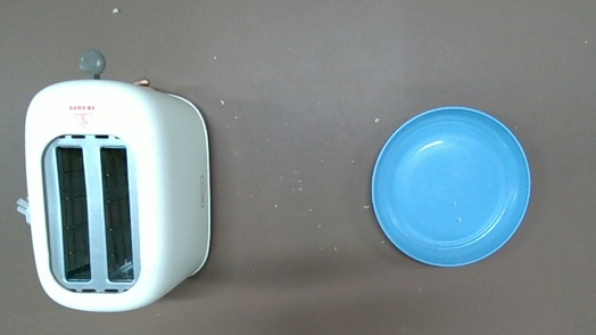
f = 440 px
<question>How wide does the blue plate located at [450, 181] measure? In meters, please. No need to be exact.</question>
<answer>0.20 meters.</answer>
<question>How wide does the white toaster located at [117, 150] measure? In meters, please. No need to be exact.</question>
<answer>0.19 meters.</answer>
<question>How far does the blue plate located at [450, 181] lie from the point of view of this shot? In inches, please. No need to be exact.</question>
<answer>22 inches.</answer>
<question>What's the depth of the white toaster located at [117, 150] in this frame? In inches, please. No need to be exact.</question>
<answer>17 inches.</answer>
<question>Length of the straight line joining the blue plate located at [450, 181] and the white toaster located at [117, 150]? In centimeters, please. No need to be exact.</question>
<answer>39 centimeters.</answer>
